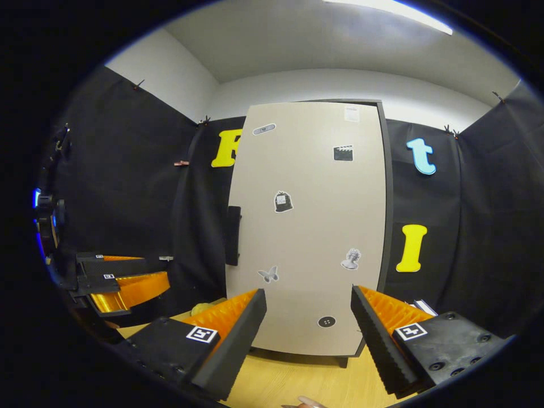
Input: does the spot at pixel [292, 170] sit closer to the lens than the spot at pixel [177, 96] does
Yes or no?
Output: Yes
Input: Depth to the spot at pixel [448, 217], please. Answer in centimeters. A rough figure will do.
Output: 71 centimetres.
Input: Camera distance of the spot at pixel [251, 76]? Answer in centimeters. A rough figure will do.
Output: Roughly 159 centimetres from the viewpoint.
